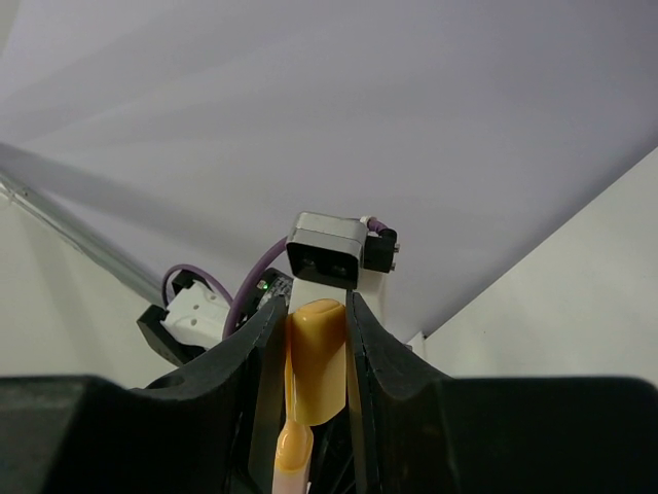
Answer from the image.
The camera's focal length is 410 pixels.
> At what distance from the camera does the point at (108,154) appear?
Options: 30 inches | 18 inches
30 inches
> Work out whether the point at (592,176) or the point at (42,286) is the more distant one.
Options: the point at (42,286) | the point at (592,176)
the point at (42,286)
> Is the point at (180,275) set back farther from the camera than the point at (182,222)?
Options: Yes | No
No
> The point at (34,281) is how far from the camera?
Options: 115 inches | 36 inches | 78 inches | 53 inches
36 inches
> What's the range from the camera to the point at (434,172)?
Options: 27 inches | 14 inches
27 inches
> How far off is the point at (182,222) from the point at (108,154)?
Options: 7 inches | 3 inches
7 inches
